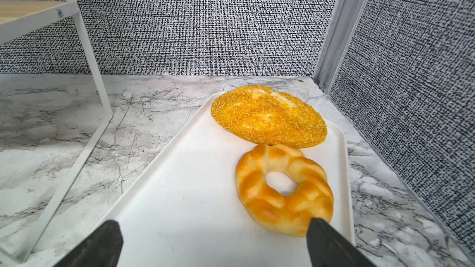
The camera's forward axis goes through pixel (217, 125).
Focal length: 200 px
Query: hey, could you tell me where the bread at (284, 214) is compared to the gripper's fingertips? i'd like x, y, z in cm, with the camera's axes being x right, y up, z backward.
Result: (6.5, -3.1, -8.7)
